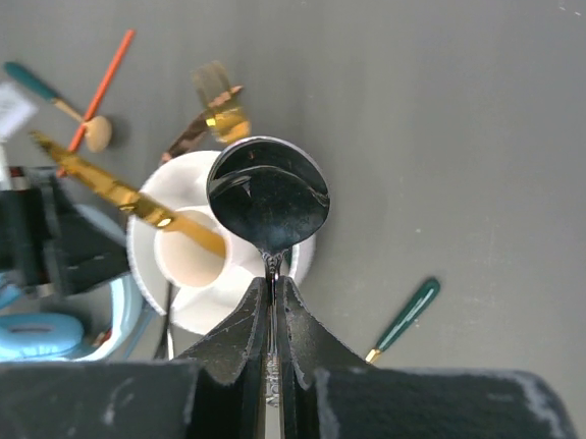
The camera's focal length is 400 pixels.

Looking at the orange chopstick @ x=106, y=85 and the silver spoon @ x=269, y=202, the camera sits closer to the silver spoon.
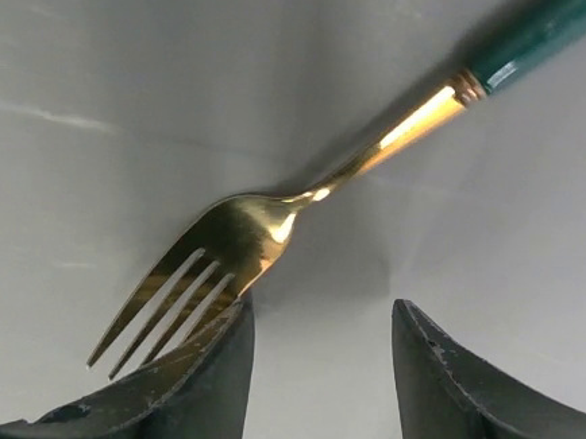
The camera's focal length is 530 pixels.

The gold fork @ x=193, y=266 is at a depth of 14.0 centimeters.
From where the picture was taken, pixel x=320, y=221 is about 13.8 centimeters away.
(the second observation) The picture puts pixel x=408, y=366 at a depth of 11.7 centimeters.
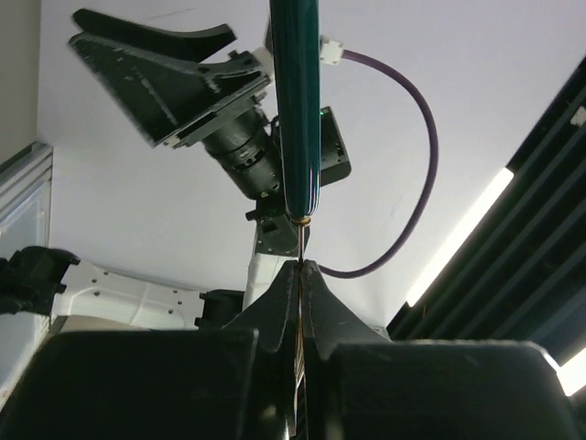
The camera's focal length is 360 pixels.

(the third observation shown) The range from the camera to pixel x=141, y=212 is 77.9 centimeters.
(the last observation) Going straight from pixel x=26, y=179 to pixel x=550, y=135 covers 204.1 centimeters.
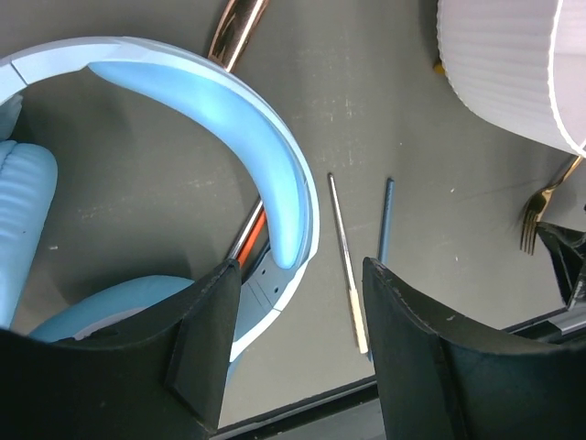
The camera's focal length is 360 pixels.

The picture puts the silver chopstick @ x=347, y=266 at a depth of 28.0 centimeters.
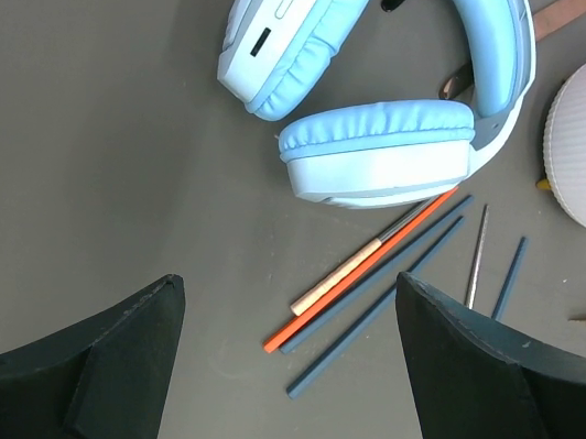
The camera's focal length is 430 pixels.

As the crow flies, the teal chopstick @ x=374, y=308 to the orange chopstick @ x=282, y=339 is 7.2 centimeters.
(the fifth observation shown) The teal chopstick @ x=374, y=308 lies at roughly 31.6 centimeters from the camera.
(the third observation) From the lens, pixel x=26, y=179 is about 62.5 centimeters away.
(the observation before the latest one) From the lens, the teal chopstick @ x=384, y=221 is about 27.1 centimeters away.
